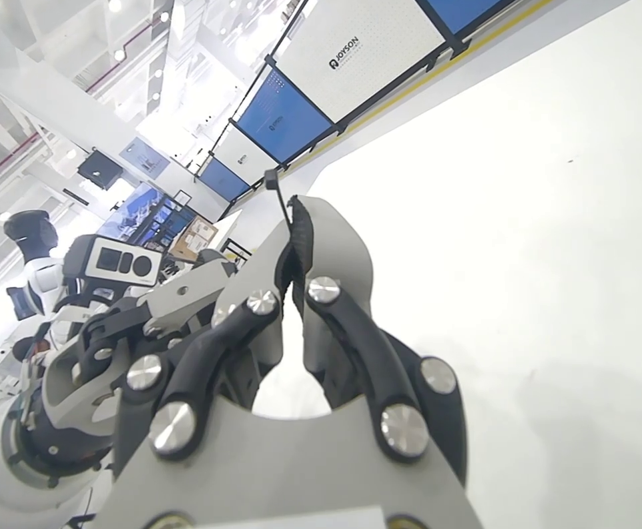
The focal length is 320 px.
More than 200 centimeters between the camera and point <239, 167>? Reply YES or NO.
YES
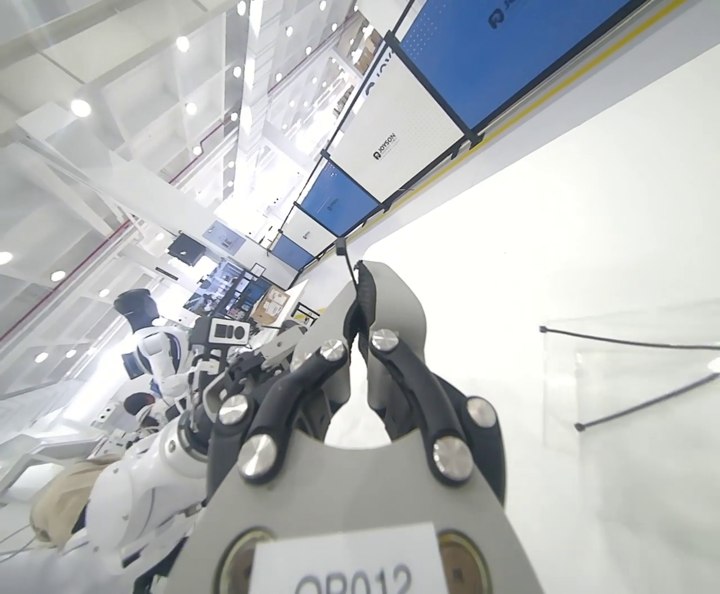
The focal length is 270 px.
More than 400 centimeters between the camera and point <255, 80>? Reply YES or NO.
YES
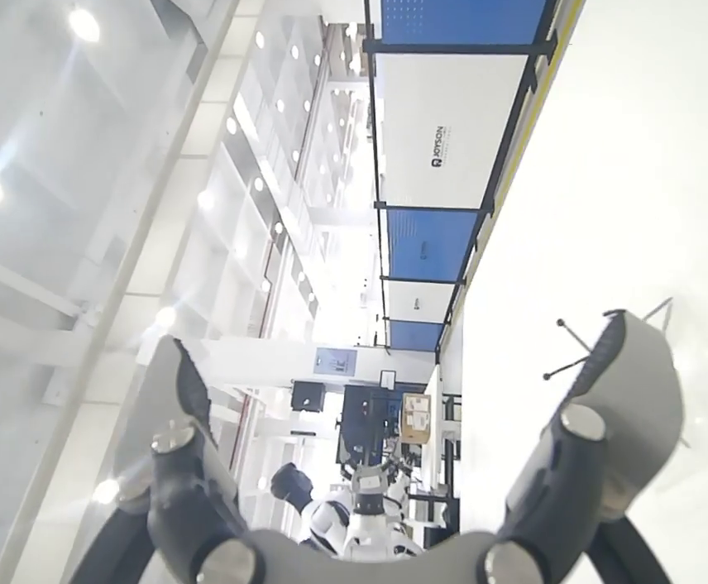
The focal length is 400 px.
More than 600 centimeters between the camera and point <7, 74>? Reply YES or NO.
NO
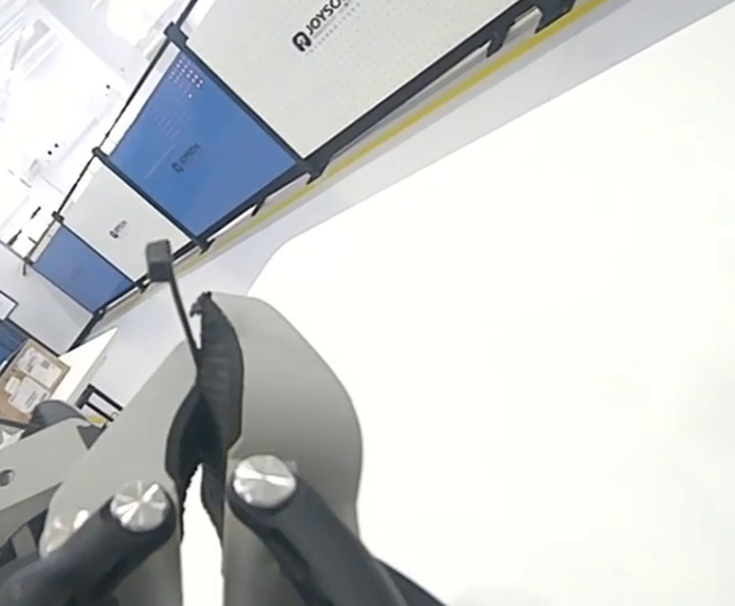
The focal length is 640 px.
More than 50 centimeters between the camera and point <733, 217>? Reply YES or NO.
NO
